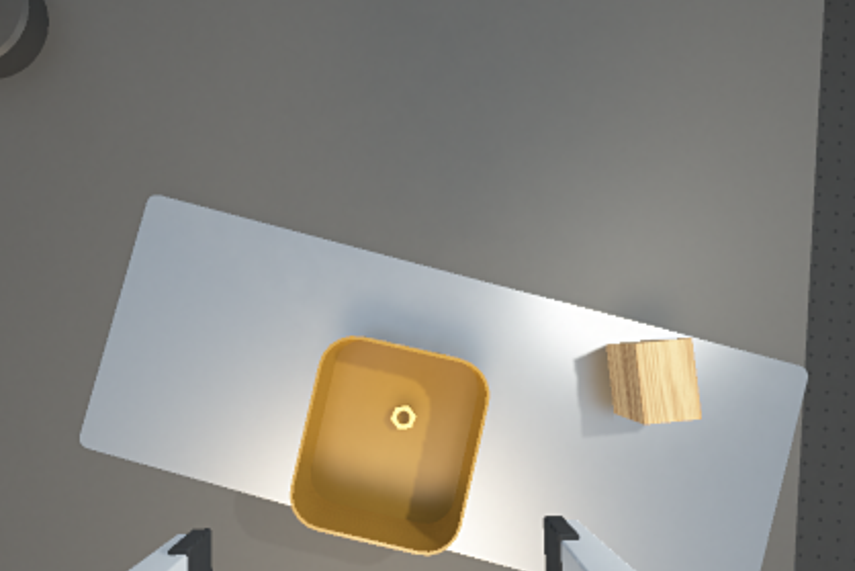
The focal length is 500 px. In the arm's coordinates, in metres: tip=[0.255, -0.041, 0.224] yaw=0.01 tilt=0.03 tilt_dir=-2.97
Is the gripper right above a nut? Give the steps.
Nut: pixel (401, 424)
Where the gripper would land: (406, 427)
Offset right in the image ≈ -0.003 m
Offset up in the image ≈ 0.004 m
Image right, in the arm's axes = (cos(yaw), sin(yaw)) = (cos(0.01), sin(0.01)) = (1.000, 0.010)
Image up, in the arm's axes = (-sin(yaw), cos(yaw)) = (-0.010, 1.000)
Move = offset right · image right + offset up · image up = -0.003 · (1.000, 0.010) + 0.004 · (-0.010, 1.000) = (-0.003, 0.004) m
New position = tip + move = (0.255, -0.041) + (-0.003, 0.004) = (0.252, -0.037) m
Length of the move = √((-0.003)² + 0.004²) = 0.005 m
Lined up (within 0.02 m)? 0.005 < 0.02, so yes
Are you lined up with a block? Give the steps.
Block: pixel (655, 379)
Where the gripper would land: (406, 427)
Offset right in the image ≈ 0.165 m
Offset up in the image ≈ 0.033 m
Image right, in the arm's axes = (cos(yaw), sin(yaw)) = (cos(0.01), sin(0.01)) = (1.000, 0.010)
Image up, in the arm's axes = (-sin(yaw), cos(yaw)) = (-0.010, 1.000)
Move = offset right · image right + offset up · image up = 0.165 · (1.000, 0.010) + 0.033 · (-0.010, 1.000) = (0.165, 0.035) m
New position = tip + move = (0.255, -0.041) + (0.165, 0.035) = (0.420, -0.006) m
Length of the move = √(0.165² + 0.035²) = 0.169 m
Lined up (within 0.02 m)? 0.169 ≥ 0.02, so no
